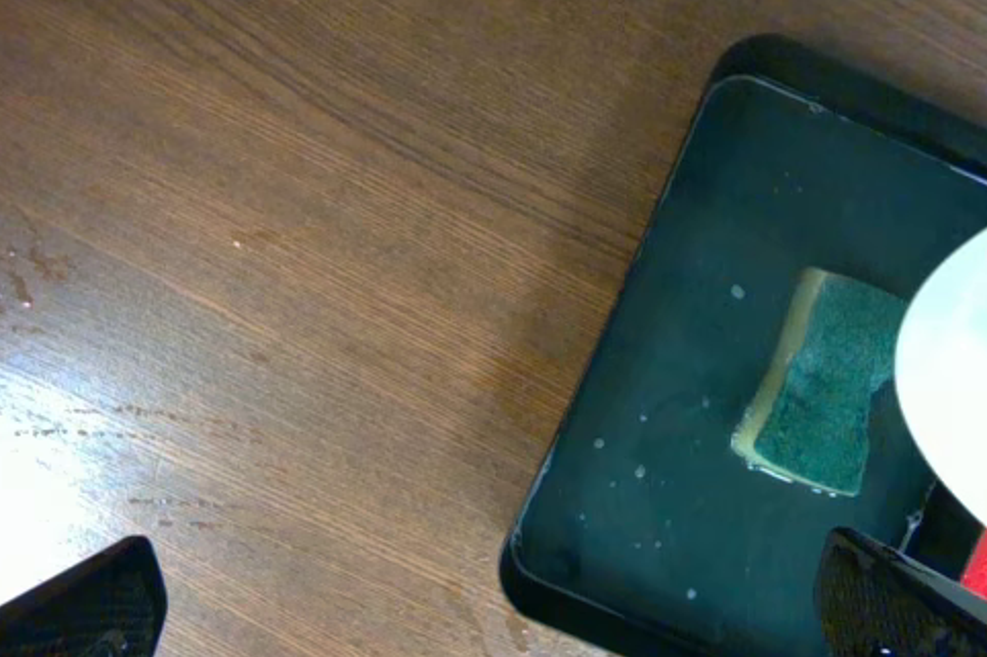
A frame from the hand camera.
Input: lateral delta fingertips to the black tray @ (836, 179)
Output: right 16.1 cm
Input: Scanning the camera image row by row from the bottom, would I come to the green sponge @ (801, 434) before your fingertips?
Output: no
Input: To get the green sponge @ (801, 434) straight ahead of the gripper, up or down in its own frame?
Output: down
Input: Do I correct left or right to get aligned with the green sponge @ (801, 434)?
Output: right
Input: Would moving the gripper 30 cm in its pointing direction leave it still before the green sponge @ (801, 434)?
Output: no
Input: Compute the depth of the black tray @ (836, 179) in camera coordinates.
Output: 31.2 cm
